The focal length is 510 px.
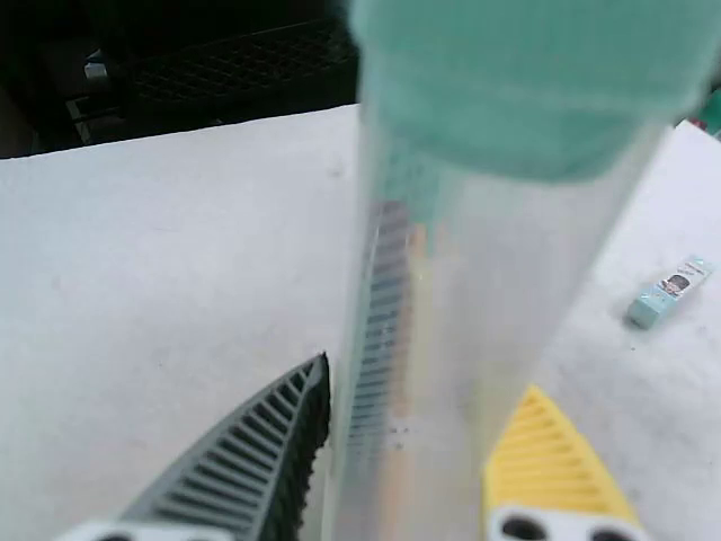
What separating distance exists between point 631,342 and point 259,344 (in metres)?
0.20

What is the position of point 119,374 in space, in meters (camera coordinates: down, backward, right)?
(0.053, -0.272, -0.128)

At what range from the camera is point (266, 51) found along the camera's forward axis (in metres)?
0.70

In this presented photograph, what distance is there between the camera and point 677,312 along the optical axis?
11.04 inches

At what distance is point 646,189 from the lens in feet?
1.19

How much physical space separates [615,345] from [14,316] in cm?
34.5

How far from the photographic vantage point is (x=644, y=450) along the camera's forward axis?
229mm

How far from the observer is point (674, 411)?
9.50 inches

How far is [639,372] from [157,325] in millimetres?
261

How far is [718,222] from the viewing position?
1.096ft

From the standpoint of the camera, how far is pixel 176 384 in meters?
0.27

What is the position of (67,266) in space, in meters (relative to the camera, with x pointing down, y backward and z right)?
(-0.005, -0.333, -0.191)

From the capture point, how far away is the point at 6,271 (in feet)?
1.09

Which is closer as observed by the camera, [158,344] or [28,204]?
[158,344]

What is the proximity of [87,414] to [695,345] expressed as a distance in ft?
1.03

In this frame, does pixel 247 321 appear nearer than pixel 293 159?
Yes

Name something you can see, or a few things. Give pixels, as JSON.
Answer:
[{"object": "clear pouch wall", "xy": [483, 224]}]
